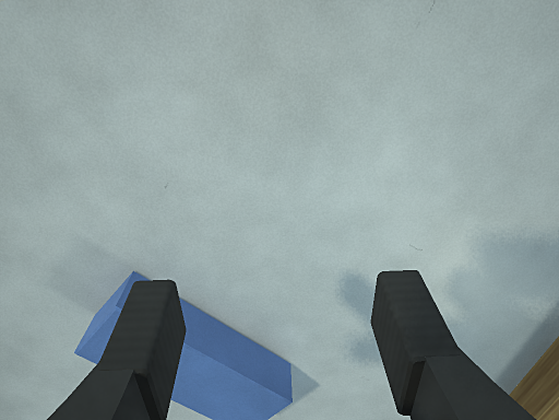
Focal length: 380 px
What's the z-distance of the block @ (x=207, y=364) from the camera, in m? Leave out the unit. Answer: 0.171
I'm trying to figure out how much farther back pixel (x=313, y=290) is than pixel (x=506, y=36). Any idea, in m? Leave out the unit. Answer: 0.054
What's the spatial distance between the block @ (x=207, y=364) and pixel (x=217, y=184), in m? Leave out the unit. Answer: 0.082
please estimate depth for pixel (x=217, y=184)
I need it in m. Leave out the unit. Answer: 0.154
